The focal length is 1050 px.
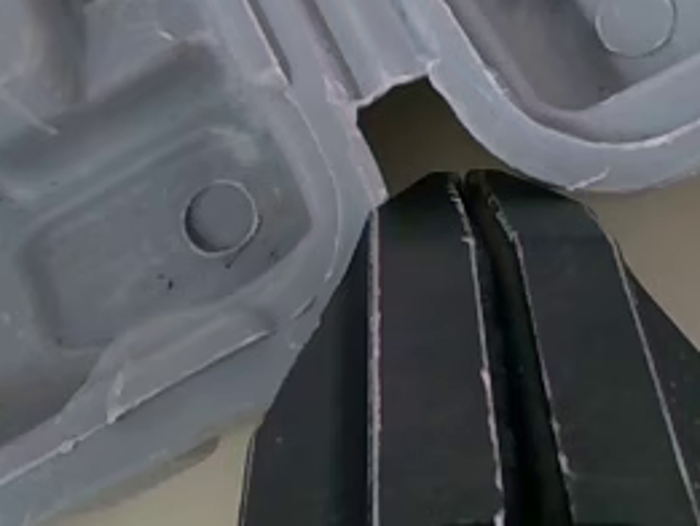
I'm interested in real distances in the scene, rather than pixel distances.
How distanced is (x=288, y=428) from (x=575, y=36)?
53mm

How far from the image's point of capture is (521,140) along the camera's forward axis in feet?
0.284

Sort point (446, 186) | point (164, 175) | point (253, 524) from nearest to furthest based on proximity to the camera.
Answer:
point (253, 524), point (446, 186), point (164, 175)

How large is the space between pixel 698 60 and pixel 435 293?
3.5 centimetres

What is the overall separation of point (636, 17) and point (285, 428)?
59 millimetres

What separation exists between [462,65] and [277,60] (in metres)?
0.017

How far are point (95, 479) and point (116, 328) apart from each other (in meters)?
0.019

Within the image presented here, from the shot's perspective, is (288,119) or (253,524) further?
(288,119)

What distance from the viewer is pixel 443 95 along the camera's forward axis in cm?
9.3

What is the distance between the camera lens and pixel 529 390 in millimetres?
66

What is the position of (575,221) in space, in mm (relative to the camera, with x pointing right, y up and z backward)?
(17, 3, -79)

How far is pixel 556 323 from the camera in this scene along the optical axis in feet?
0.225

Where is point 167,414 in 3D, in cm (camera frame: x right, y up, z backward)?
(-1.6, -1.3, -9.4)

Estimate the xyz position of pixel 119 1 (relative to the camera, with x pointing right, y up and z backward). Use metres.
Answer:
(-0.024, 0.027, -0.108)

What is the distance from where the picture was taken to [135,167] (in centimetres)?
11.2

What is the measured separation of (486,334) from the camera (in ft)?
0.229

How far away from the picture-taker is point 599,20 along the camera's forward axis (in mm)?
102

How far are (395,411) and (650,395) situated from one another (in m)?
0.016

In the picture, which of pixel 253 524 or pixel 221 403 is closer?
pixel 253 524

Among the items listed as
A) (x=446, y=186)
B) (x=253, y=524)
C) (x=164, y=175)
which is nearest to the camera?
(x=253, y=524)

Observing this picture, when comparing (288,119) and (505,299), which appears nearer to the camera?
(505,299)

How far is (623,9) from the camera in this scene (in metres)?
0.102

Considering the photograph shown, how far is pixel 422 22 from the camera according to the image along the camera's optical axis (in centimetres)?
9.2
